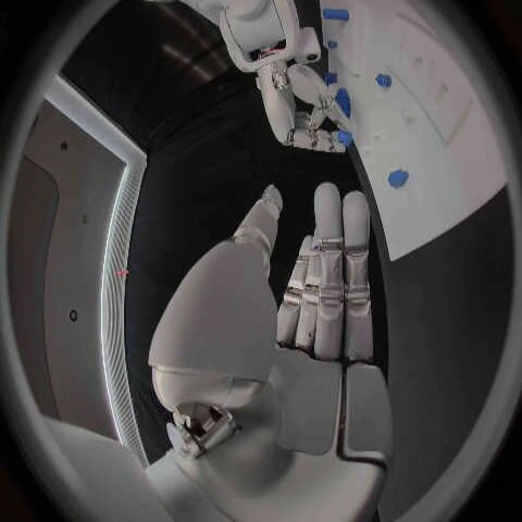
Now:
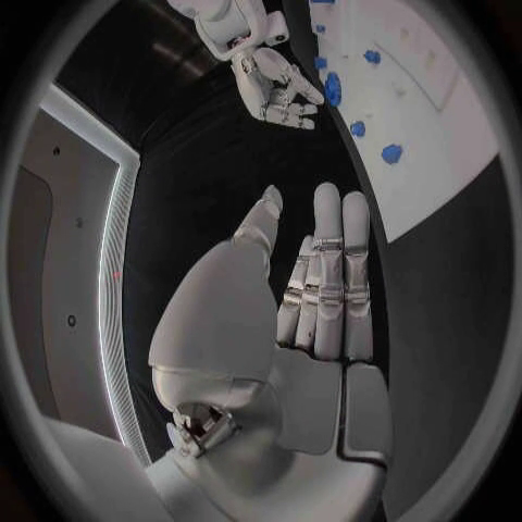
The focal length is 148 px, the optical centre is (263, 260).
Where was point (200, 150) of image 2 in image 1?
[207, 154]
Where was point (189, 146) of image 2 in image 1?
[196, 149]
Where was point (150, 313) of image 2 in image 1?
[152, 313]
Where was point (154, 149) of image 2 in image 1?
[161, 150]
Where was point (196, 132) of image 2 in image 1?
[203, 136]
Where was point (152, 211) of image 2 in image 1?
[158, 212]
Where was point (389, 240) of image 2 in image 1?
[392, 259]
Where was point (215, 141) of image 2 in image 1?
[223, 147]
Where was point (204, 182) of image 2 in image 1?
[211, 186]
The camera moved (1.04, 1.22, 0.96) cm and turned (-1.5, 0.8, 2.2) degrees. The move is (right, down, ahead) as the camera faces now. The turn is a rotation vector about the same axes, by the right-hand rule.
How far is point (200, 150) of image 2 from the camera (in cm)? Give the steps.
In image 1: (207, 154)
Lens distortion: too large to triangulate
Depth: about 95.5 cm
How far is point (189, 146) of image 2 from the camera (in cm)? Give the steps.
In image 1: (196, 149)
Lens distortion: too large to triangulate
Depth: about 101.3 cm
